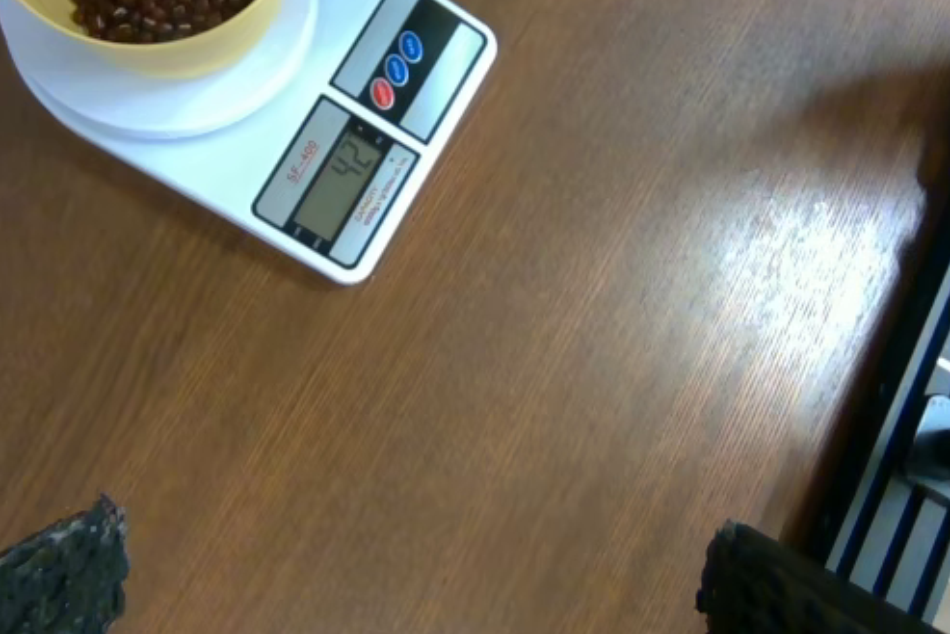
Q: The scale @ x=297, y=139 on the left side of the tool?
A: yep
Q: Find the left/right offset of the bowl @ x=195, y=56 relative to the tips of the gripper. Answer in centimeters.
A: 9.2 cm left
Q: How far in front of the end effector tip, along its axis, is the scale (centimeters)?
A: 23.5 cm
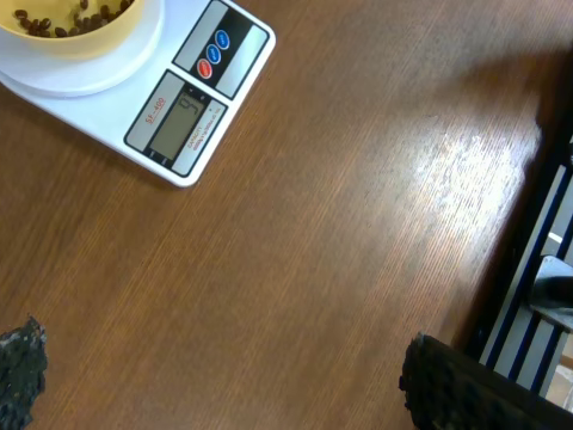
Q: The scale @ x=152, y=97 on the left side of the tool?
A: yep
Q: Find the left/right offset of the bowl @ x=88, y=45 relative to the tips of the gripper. Answer in centimeters.
A: 9.2 cm left
Q: How far in front of the end effector tip, along its axis, is the bowl (centimeters)?
A: 20.3 cm
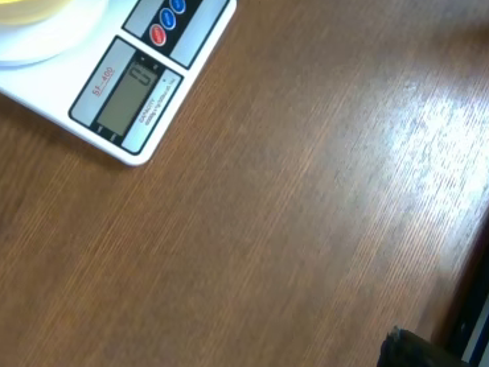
Q: The scale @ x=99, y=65 on the left side of the tool?
A: yep
Q: How far in front of the end effector tip, along its axis, is the scale (centimeters)?
A: 23.4 cm
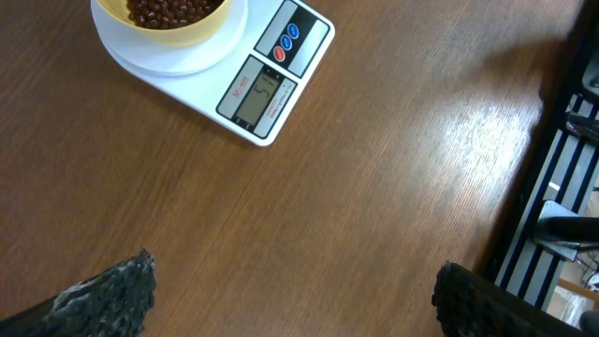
Q: The scale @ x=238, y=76 on the left side of the tool?
A: yep
Q: How far in front of the end effector tip, along its axis, is the bowl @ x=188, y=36 (centimeters)?
A: 20.3 cm
